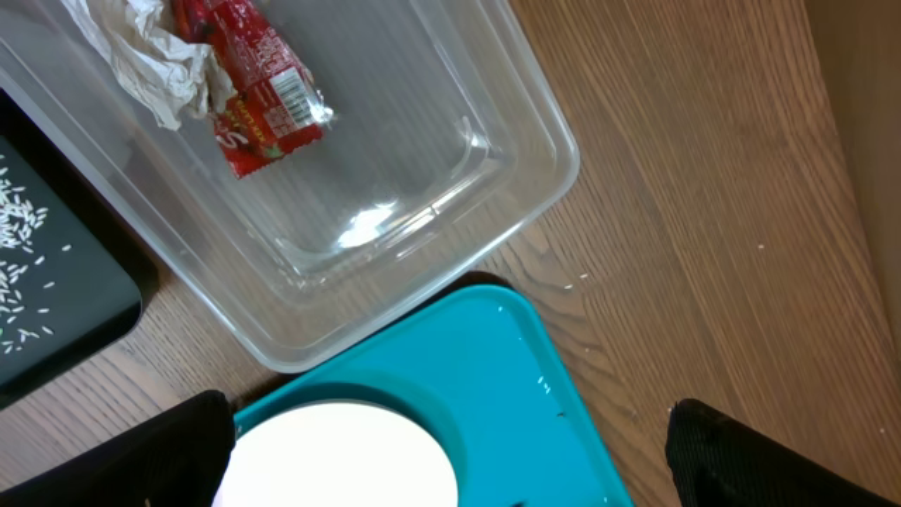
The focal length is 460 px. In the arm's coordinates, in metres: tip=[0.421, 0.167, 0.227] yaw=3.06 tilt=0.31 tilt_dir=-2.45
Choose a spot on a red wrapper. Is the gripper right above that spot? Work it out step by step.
Red wrapper: at (273, 119)
Going straight down, the gripper lands at: (377, 224)
Gap right in the picture ≈ -0.060 m
Gap up in the picture ≈ 0.067 m
Picture right, in the arm's axes = (cos(yaw), sin(yaw)) = (cos(3.06), sin(3.06)) = (-0.997, 0.082)
Picture up, in the arm's axes = (-sin(yaw), cos(yaw)) = (-0.082, -0.997)
Move = gap right · picture right + gap up · picture up = -0.060 · (-0.997, 0.082) + 0.067 · (-0.082, -0.997) = (0.054, -0.072) m
Target = tip + move = (0.421, 0.167) + (0.054, -0.072) = (0.475, 0.095) m
Length of the move = √(0.054² + (-0.072)²) = 0.090 m
Lined up (within 0.02 m)? 0.090 ≥ 0.02, so no
